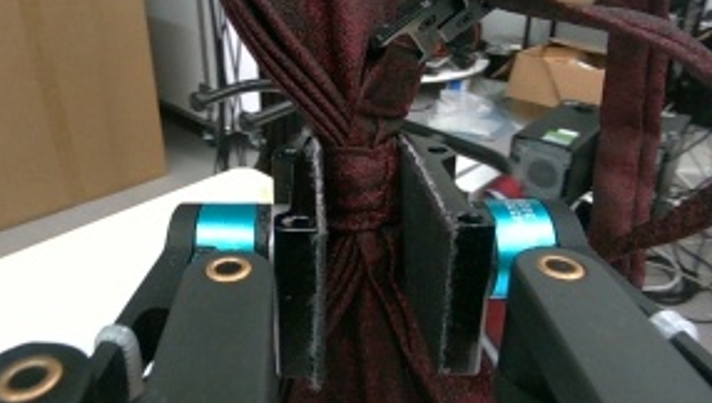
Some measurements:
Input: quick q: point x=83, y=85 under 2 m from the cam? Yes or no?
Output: yes
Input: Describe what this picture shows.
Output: A robot gripper with black fingers and bright blue parts is positioned around knotted dark red fabric, with a white table, cardboard boxes and cluttered equipment behind it.
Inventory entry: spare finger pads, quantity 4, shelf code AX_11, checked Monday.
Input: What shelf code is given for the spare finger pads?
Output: The shelf code for the spare finger pads is AX_11.
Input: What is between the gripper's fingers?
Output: The knot of a dark red piece of fabric that looks like a tie is between the fingers.
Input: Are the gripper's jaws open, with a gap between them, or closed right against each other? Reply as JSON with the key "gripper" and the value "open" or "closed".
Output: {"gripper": "open"}
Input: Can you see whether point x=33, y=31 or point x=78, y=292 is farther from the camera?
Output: point x=33, y=31
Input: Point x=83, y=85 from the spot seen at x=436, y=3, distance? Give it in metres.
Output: 1.885 m
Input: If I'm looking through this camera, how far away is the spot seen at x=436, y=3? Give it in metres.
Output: 0.112 m
